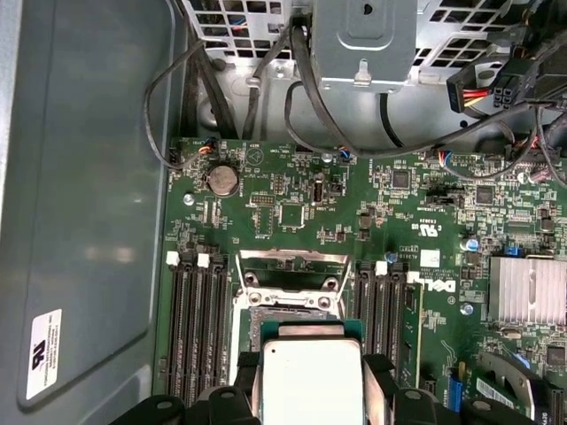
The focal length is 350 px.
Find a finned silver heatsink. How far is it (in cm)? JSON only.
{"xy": [528, 287], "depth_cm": 22.5}
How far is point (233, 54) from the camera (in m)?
0.25
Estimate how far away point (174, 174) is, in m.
0.25
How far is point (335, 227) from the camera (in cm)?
24.2
